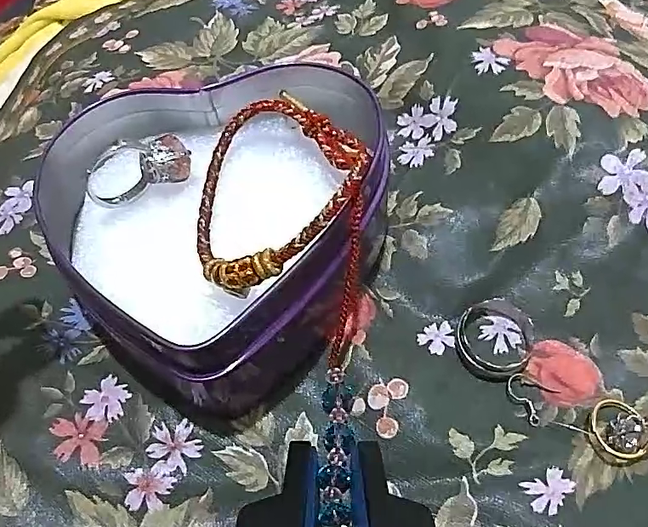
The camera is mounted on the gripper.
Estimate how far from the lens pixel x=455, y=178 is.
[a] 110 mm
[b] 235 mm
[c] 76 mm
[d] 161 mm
[d] 161 mm
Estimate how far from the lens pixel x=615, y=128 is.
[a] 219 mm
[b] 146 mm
[b] 146 mm
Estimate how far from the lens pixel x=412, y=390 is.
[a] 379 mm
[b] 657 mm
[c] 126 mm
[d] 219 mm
[c] 126 mm
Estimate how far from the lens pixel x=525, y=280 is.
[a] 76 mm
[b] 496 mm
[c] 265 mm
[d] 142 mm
[d] 142 mm
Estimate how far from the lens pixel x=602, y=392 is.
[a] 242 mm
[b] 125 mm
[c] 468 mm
[b] 125 mm
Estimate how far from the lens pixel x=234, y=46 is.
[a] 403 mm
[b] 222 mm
[b] 222 mm
